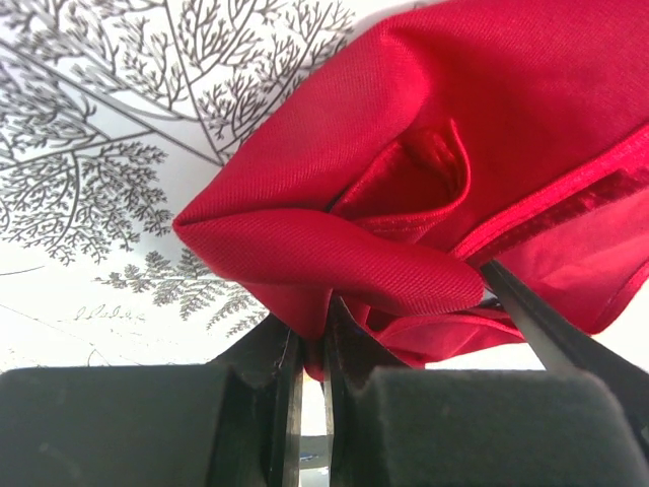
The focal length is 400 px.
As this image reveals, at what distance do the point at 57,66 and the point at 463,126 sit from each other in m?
0.087

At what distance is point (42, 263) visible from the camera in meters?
0.107

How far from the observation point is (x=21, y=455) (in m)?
0.028

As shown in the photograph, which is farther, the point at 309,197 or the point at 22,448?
the point at 309,197

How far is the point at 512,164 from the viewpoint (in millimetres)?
106

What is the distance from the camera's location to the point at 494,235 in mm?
126

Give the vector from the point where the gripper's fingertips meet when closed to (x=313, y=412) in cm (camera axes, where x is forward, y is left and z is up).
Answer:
(15.9, 0.1, -11.1)

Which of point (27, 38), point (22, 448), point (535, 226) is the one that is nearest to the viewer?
point (22, 448)

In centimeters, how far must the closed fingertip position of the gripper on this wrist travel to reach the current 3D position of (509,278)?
7.5

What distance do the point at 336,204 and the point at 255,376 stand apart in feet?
0.167

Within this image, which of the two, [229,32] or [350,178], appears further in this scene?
[350,178]

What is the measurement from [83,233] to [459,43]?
0.326 ft

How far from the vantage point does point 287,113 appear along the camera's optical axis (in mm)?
84

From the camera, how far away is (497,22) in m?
0.076

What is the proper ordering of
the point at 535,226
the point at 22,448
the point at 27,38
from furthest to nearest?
1. the point at 535,226
2. the point at 27,38
3. the point at 22,448

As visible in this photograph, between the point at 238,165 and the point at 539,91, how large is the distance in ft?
0.223

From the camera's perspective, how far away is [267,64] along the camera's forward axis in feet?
0.262

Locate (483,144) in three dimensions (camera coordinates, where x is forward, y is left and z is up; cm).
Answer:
(10.2, -4.3, 2.6)

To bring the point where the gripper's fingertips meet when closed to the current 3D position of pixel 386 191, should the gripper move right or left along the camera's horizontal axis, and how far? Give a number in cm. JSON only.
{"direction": "right", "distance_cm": 2.0}

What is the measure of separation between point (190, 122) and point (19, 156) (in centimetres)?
3.5

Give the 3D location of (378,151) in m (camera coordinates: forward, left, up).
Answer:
(0.094, -0.015, 0.022)

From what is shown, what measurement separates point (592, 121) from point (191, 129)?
0.092m

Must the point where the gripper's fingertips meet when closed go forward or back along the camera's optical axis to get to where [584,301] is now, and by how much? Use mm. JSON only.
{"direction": "forward", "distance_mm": 56}

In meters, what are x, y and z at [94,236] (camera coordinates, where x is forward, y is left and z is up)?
(0.105, 0.059, 0.003)

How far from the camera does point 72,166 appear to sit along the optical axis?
86 mm

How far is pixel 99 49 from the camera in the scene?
70 millimetres

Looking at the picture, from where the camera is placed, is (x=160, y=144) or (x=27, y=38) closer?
(x=27, y=38)
